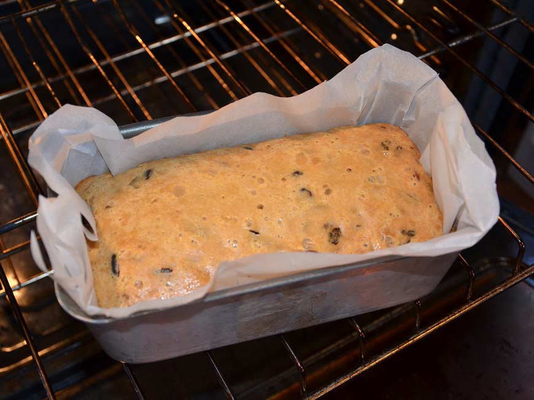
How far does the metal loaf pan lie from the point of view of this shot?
507 mm
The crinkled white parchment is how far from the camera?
583 mm
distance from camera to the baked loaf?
541 mm
